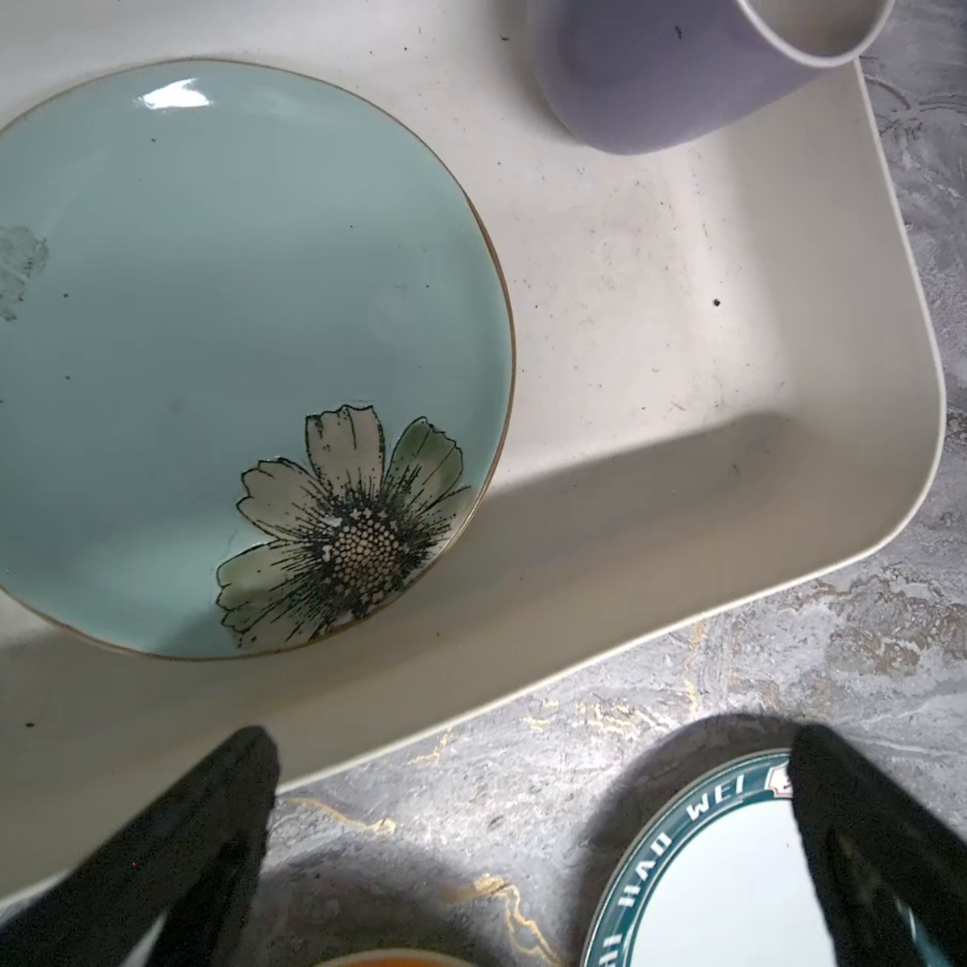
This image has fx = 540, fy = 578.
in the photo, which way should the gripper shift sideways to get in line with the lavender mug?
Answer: Right
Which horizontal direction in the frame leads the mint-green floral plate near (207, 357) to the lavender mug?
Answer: Right
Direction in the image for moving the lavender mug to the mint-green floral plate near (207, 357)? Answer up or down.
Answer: Down
